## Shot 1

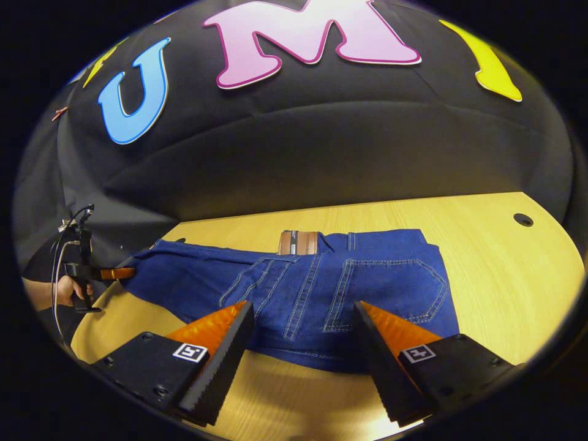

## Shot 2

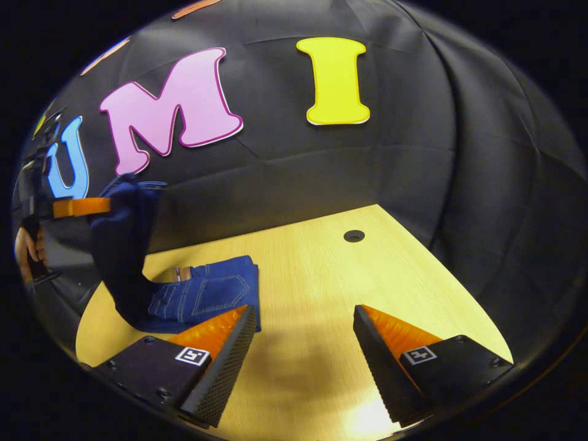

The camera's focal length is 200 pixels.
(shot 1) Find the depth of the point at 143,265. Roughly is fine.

398 mm.

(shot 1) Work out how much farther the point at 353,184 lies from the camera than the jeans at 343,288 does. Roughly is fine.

192 mm behind.

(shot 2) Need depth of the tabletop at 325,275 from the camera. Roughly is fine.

396 mm.

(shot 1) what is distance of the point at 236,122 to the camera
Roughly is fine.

The camera is 313 mm from the point at 236,122.

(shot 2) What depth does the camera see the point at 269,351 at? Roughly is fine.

The point at 269,351 sits about 255 mm away.

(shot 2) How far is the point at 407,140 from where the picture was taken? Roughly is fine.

That's 458 mm.

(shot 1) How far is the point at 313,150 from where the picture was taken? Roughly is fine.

348 mm.

